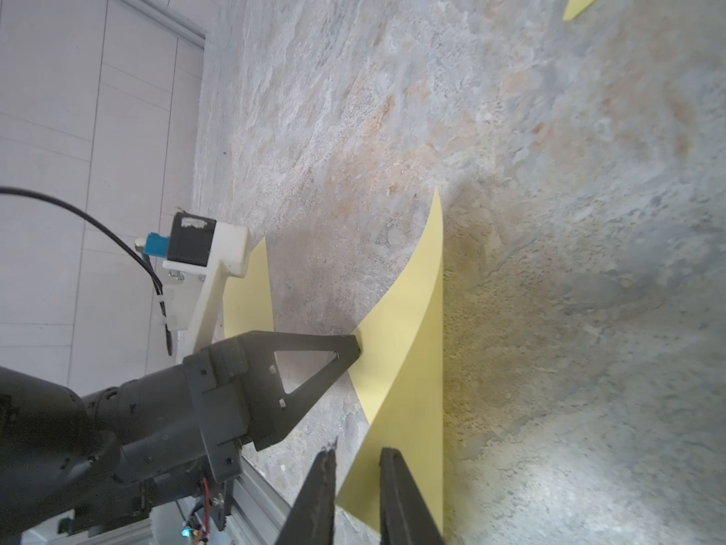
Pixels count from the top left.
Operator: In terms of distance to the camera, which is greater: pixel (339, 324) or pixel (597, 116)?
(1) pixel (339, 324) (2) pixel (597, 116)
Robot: (1) pixel (339, 324)
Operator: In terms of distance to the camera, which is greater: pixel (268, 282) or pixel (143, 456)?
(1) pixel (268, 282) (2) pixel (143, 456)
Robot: (1) pixel (268, 282)
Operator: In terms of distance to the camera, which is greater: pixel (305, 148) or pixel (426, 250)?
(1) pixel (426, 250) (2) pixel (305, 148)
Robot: (2) pixel (305, 148)
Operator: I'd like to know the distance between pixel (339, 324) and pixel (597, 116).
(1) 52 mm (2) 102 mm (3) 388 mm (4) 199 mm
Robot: (4) 199 mm
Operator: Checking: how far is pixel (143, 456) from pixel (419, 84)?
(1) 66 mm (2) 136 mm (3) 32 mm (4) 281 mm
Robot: (4) 281 mm
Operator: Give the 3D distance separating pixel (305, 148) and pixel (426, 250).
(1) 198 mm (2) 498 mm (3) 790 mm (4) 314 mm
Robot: (1) 198 mm
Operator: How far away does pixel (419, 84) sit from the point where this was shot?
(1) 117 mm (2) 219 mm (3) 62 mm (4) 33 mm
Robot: (2) 219 mm
